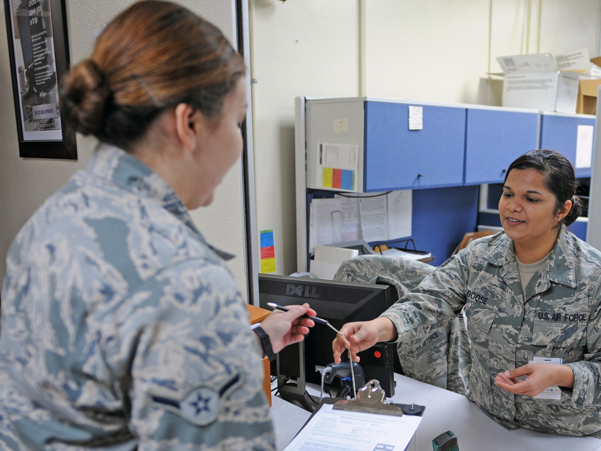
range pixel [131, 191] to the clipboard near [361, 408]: 79 cm
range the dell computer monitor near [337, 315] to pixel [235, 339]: 115 cm
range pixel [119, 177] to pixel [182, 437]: 34 cm
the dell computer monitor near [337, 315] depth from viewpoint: 216 cm
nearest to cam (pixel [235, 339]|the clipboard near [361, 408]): pixel [235, 339]
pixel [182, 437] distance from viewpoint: 100 cm
